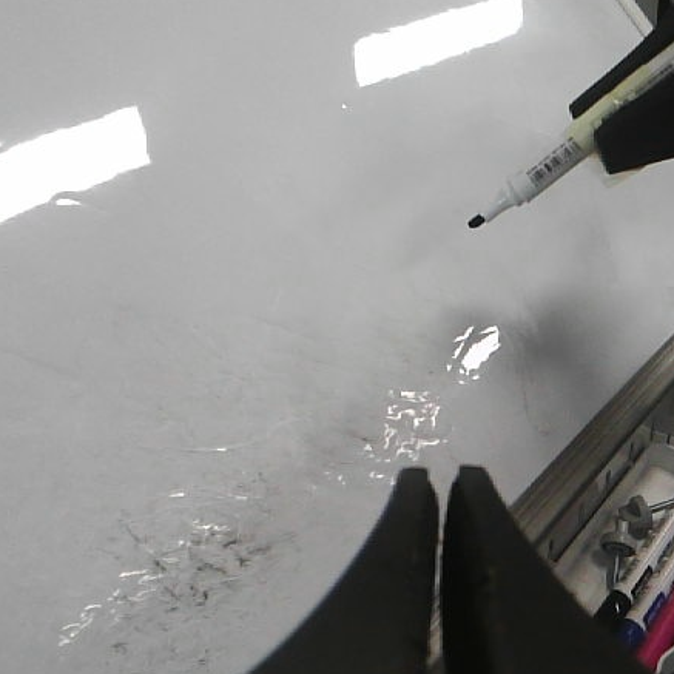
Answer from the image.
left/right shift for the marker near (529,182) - Right: 41 millimeters
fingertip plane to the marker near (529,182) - 221 millimeters
